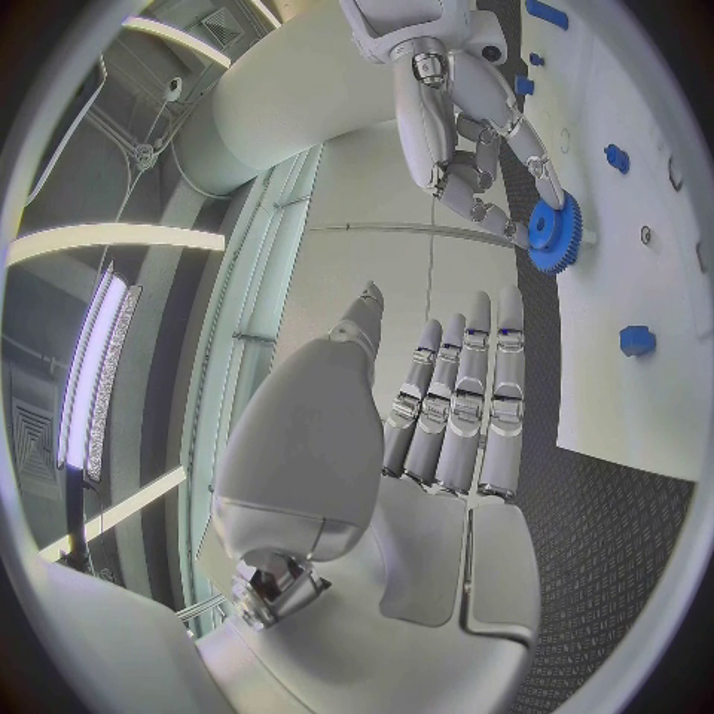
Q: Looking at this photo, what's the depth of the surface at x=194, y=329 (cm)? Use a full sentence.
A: By my estimate, the surface at x=194, y=329 is 150 cm from the camera.
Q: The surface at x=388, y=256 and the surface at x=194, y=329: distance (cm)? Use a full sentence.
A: The actual distance between the surface at x=388, y=256 and the surface at x=194, y=329 is close to 176 cm.
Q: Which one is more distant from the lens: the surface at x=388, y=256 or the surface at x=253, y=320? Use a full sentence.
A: Between the surface at x=388, y=256 and the surface at x=253, y=320, the one lying at greater depth is the surface at x=253, y=320.
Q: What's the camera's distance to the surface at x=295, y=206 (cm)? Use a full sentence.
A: By my estimate, the surface at x=295, y=206 is 174 cm from the camera.
